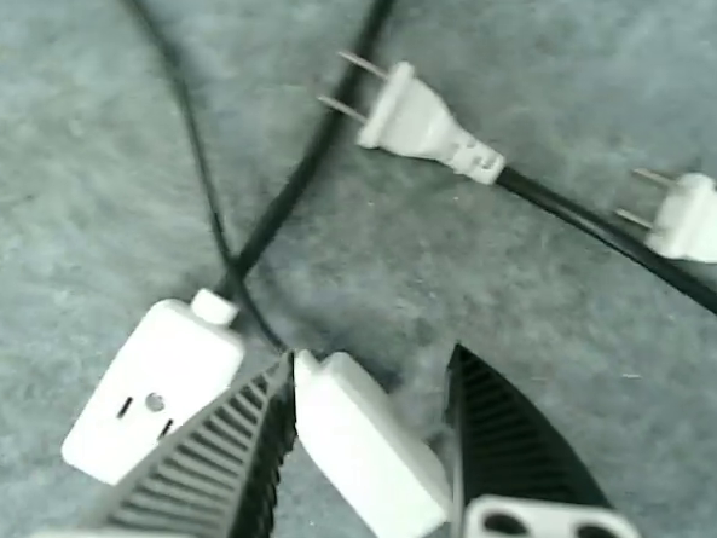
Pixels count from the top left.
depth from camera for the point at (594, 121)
5.9in
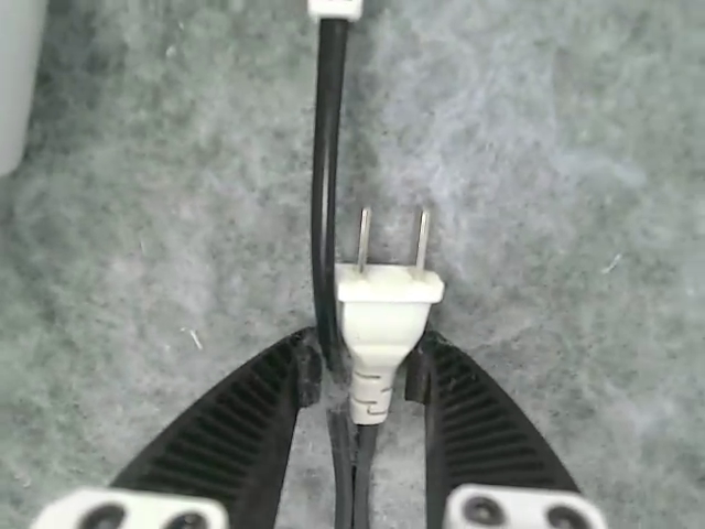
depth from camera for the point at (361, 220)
4.2in
